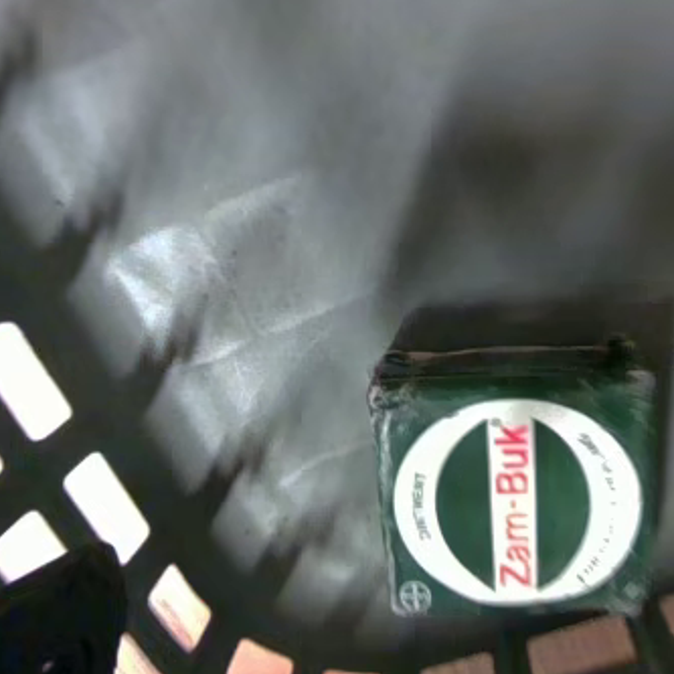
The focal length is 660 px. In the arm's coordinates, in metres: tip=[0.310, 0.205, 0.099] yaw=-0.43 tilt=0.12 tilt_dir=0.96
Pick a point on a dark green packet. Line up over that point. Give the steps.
Dark green packet: at (515, 430)
Spot straight below the gripper: (426, 427)
Error right in the picture ≈ 0.019 m
Error up in the picture ≈ 0.000 m
Picture right, in the arm's axes = (cos(yaw), sin(yaw)) = (cos(-0.43), sin(-0.43)) = (0.909, -0.417)
Picture up, in the arm's axes = (-sin(yaw), cos(yaw)) = (0.417, 0.909)
Move = error right * picture right + error up * picture up = 0.019 * (0.909, -0.417) + 0.000 * (0.417, 0.909) = (0.017, -0.008) m
Goal = tip + move = (0.310, 0.205) + (0.017, -0.008) = (0.327, 0.197) m
Length of the move = sqrt(0.017^2 + (-0.008)^2) = 0.019 m
Already lined up (within 0.02 m)? 0.019 < 0.02, so yes
